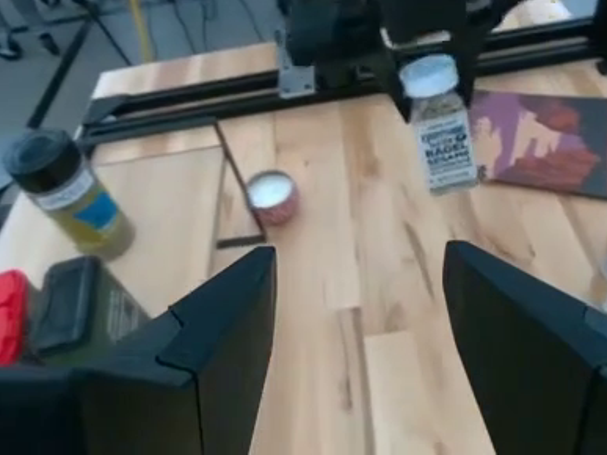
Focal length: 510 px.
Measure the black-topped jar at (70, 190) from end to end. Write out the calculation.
Actual size ≈ 11.2 cm
Edges: (24, 136), (123, 252)
Apparent size = sqrt((123 - 24)^2 + (252 - 136)^2) = 153 px
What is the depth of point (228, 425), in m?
0.07
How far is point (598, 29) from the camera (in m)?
0.66
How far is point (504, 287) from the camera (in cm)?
8.1
